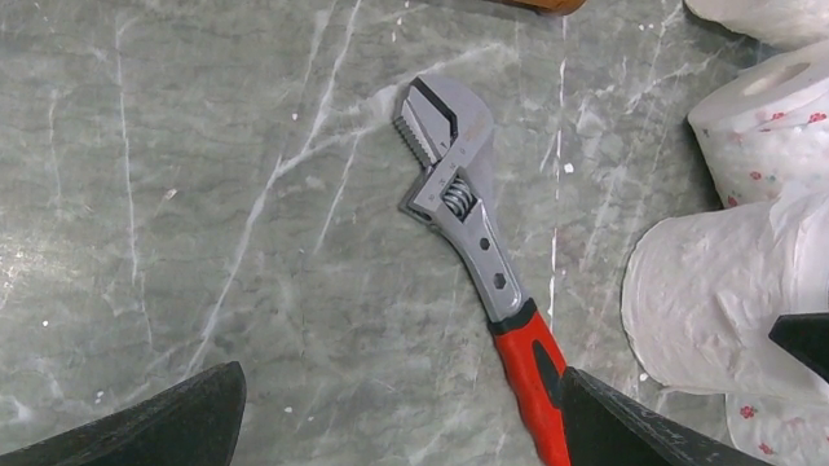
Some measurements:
How far forward until the jaws are level with the white roll located at (802, 126)? -> 20.1 cm
If you want to line up with the white roll located at (802, 126), is it a left or a right move? -> right
